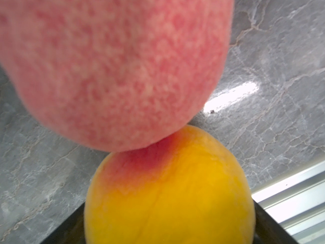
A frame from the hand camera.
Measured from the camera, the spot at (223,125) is 116 millimeters away.
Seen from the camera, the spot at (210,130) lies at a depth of 117 millimeters.
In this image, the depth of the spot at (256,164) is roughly 128 millimeters.
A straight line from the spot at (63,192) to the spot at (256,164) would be 143 millimeters long.
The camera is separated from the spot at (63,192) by 125 millimeters.
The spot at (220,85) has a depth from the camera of 106 millimeters.
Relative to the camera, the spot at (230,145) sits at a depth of 121 millimeters.
